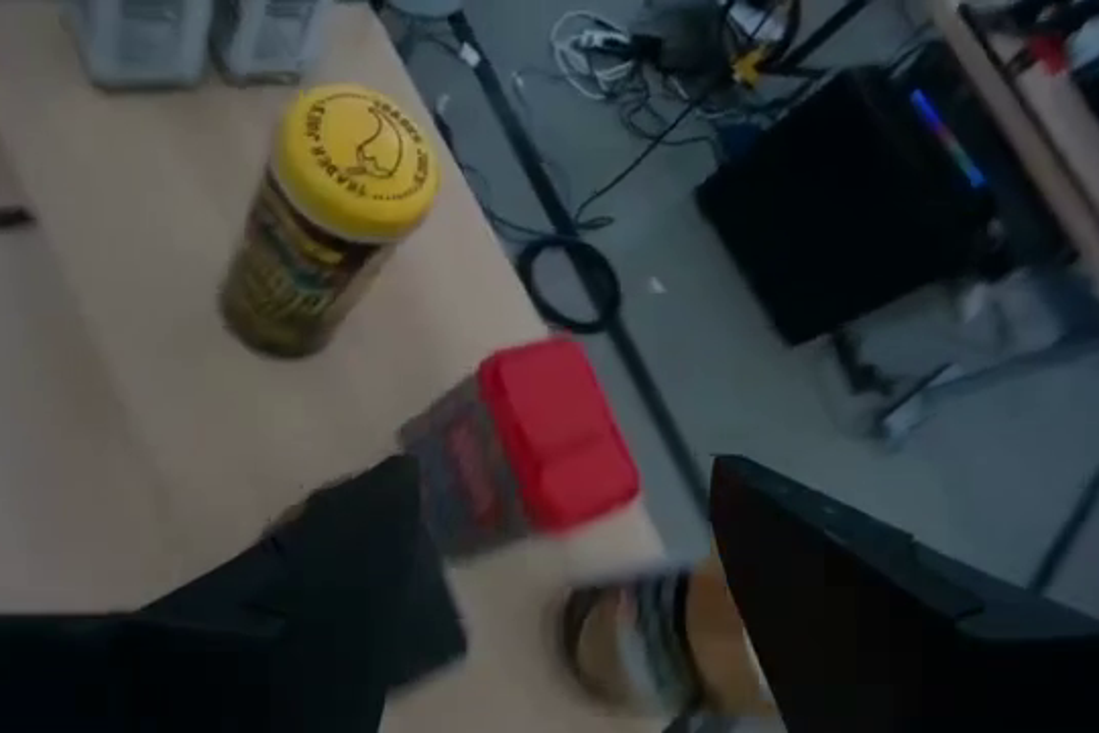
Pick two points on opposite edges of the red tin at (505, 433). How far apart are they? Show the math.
Actual size: about 5.9 cm
Edges: (478, 369), (548, 533)
Size in pixels = sqrt((548 - 478)^2 + (533 - 369)^2) = 178 px
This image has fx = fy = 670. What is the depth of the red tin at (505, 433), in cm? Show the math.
Depth = focal length * actual size / size in pixels = 670 * 5.9 / 178 = 22.2 cm
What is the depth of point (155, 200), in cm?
26.7
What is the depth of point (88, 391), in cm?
36.1
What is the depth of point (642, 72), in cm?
222.1
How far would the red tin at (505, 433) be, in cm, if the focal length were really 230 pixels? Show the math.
Depth = focal length * actual size / size in pixels = 230 * 5.9 / 178 = 7.6 cm
